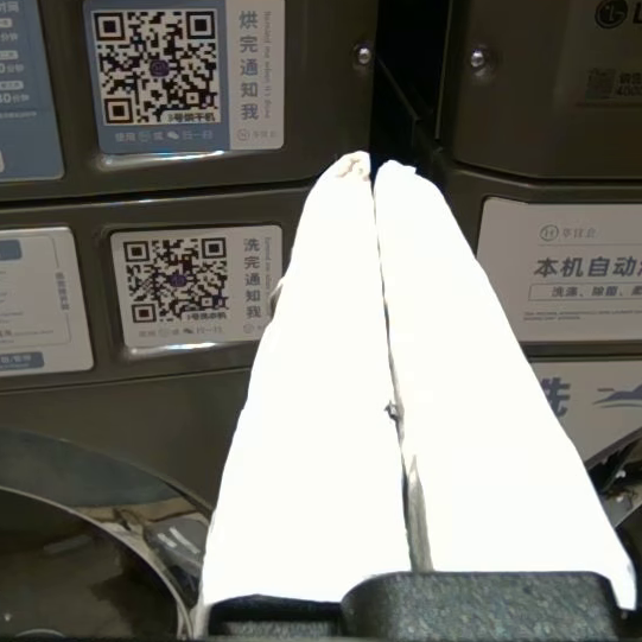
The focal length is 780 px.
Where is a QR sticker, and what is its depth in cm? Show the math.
Pixel: (154, 43)
Edges: (98, 67), (221, 65)
Apparent size = √((221 - 98)² + (67 - 65)²) = 123 px
True size ≈ 6.3 cm
Distance = focal length · true size / apparent size = 780 · 6.3 / 123 = 40.0 cm
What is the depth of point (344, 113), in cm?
44.5
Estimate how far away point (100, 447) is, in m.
0.535
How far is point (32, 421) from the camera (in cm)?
51.3
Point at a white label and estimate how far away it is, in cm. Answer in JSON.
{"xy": [609, 272], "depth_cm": 49.3}
